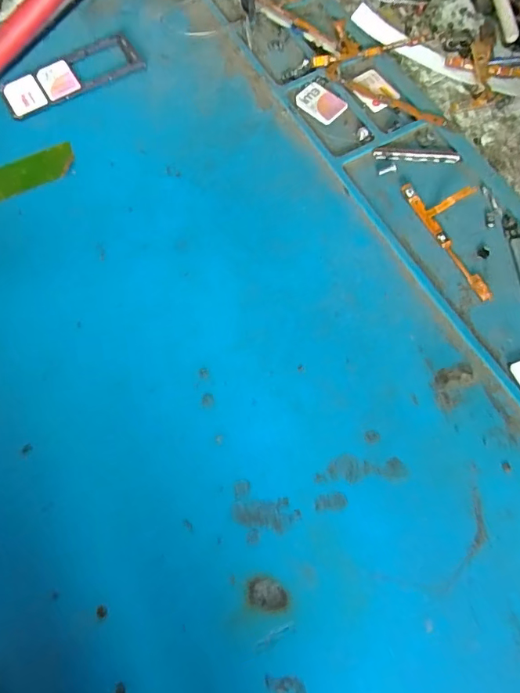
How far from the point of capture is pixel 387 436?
0.087m

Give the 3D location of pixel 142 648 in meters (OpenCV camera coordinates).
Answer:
(-0.020, 0.052, 0.076)

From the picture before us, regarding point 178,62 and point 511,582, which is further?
point 178,62

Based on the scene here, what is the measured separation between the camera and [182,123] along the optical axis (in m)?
0.115

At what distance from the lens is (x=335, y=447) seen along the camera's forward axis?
3.42 inches

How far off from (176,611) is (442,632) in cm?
4.6

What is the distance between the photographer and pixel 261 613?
7.8 cm

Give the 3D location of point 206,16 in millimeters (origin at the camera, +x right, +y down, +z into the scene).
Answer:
(-16, -96, 129)

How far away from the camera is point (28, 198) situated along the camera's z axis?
108 millimetres

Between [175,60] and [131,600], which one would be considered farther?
[175,60]

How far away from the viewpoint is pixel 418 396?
0.294ft

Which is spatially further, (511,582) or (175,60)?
(175,60)

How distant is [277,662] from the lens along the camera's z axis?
7.5 centimetres

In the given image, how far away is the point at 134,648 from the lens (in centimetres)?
7.6

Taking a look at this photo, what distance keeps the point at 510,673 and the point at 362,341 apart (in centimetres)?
6.3

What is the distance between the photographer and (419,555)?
0.262ft

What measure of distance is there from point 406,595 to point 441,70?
0.129 metres

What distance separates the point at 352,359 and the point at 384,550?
0.037 m

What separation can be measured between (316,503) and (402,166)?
82 mm

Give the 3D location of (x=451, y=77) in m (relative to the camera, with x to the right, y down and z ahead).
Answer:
(0.052, -0.073, 0.120)
